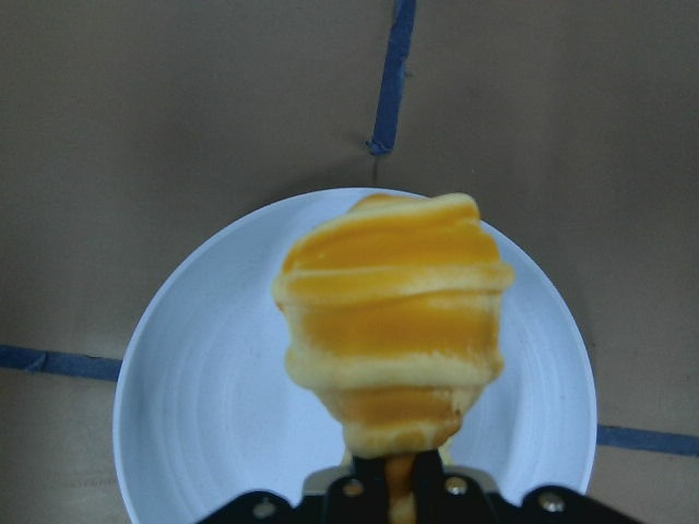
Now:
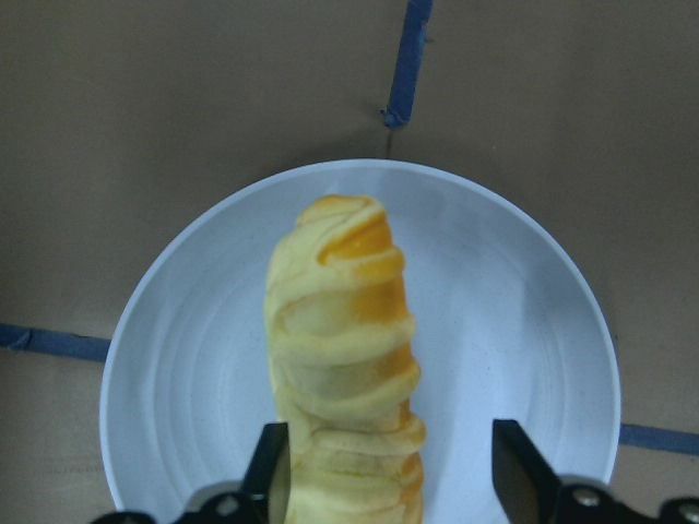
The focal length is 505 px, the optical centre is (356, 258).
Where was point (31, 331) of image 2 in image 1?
[46, 353]
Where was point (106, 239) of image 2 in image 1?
[115, 266]
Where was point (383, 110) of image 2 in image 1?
[368, 141]
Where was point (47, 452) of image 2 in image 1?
[63, 467]
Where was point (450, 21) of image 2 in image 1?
[428, 57]
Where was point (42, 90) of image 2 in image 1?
[54, 130]
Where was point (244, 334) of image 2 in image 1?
[245, 351]
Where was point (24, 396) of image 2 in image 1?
[41, 415]
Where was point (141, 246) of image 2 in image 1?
[148, 272]
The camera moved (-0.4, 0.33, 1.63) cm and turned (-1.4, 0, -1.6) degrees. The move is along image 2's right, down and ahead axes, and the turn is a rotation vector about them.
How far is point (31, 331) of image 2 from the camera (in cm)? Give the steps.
Same point in image 1: (46, 353)
Lens distortion: small
With the camera's turn undone = (46, 353) rotated by (1.4, 0, 1.6) degrees = (45, 332)
Disparity in x = 45 − 31 = 14 px
Pixels from centre = 45 − 356 = -311 px
Depth = (focal length × move right − pixels from centre × move ahead) ÷ disparity = (505 × (-0.4) − (-311) × 1.63) ÷ 14 = (-202 − (-506.93)) ÷ 14 = 304.93 ÷ 14 = 21.8 cm
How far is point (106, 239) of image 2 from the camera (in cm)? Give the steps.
Same point in image 1: (115, 266)
Lens distortion: small
With the camera's turn undone = (115, 266) rotated by (1.4, 0, 1.6) degrees = (115, 247)
Disparity in x = 115 − 106 = 9 px, too small to triangulate
Depth by eye ≈ 21.0 cm
